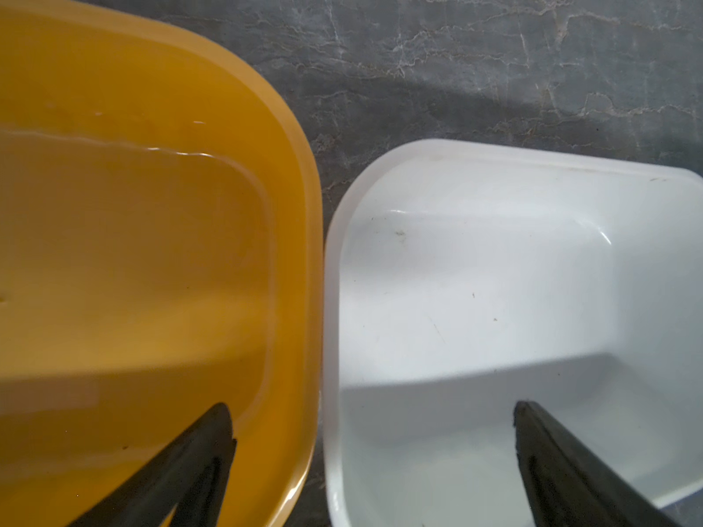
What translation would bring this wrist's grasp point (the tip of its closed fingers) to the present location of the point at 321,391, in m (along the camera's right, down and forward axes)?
(-0.016, -0.007, 0.006)

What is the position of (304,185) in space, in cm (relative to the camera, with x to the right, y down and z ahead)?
(-1.5, -2.4, 9.8)

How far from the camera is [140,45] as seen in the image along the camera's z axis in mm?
90

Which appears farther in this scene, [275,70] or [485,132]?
[485,132]

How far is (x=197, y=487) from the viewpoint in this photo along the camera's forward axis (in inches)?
3.47

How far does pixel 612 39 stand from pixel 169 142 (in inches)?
13.05

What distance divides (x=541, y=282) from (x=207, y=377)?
21.4 cm

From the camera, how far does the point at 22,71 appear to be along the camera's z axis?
10.1 centimetres

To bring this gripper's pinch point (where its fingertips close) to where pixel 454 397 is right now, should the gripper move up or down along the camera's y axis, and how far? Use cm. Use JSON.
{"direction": "down", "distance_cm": 3.1}

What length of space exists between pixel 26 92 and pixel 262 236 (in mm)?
93

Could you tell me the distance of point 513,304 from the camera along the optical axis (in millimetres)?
195

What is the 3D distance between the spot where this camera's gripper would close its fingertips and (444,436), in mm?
113

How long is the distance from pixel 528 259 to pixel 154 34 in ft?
0.72

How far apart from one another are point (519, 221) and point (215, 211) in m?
0.19

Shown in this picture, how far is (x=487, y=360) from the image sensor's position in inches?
7.47

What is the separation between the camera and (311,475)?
164 millimetres

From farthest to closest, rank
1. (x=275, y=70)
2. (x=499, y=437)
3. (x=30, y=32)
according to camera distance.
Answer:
(x=499, y=437) → (x=275, y=70) → (x=30, y=32)

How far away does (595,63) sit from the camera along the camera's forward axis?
0.22 m

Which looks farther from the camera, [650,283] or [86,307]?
[650,283]

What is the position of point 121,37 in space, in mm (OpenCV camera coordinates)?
(-66, -61, 87)

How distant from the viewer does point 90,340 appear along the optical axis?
0.452ft

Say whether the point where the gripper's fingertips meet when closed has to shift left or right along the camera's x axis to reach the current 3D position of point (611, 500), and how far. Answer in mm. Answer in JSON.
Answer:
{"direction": "right", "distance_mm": 47}

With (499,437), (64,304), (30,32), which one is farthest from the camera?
(499,437)

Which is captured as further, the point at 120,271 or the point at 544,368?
the point at 544,368

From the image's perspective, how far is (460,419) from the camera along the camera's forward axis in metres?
0.18

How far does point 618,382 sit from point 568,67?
0.23 m

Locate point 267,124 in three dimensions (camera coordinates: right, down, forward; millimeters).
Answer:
(-28, -45, 102)
